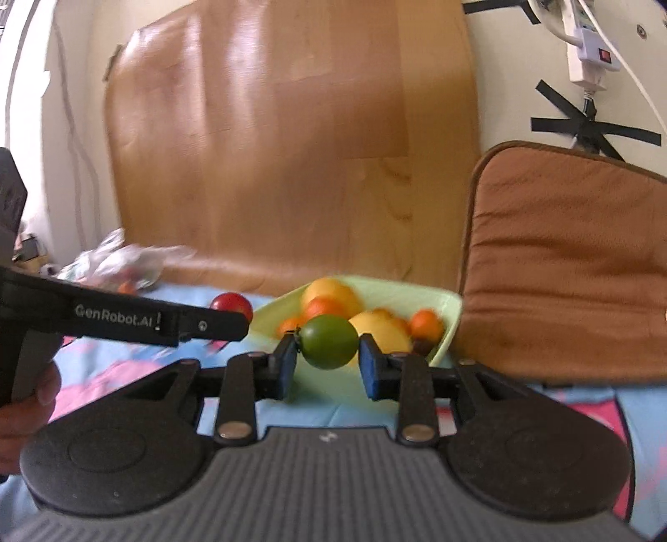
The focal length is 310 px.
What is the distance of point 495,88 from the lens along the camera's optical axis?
0.295 metres

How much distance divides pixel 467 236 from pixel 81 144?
3.008 ft

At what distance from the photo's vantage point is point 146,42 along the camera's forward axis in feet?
1.417

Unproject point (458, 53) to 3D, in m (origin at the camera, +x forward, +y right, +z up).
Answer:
(0.274, 0.154, 0.253)

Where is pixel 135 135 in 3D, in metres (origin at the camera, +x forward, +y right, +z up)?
(0.524, -0.405, 0.286)

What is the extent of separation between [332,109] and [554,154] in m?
0.287

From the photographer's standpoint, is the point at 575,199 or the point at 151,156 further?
the point at 151,156

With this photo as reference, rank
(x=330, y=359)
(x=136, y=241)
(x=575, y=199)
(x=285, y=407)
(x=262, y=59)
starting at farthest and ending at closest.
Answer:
(x=136, y=241) > (x=262, y=59) > (x=575, y=199) > (x=285, y=407) > (x=330, y=359)

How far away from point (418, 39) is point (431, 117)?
0.345 feet

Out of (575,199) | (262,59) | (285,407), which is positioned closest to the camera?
(285,407)

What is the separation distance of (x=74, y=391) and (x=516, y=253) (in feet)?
1.735

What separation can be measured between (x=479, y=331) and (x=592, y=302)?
0.185m

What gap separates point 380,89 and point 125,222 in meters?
0.637

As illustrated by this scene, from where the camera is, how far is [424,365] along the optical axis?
0.092 metres

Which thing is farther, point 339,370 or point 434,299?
point 434,299

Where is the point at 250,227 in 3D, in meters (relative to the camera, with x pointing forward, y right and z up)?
(0.493, -0.124, 0.068)

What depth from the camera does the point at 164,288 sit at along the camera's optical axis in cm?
49.7

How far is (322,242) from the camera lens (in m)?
0.455

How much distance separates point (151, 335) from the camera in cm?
10.7

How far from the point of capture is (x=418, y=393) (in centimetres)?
7.5

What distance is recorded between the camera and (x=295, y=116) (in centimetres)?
38.6

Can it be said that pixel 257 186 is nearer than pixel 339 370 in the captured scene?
No

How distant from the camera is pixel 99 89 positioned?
1.752ft
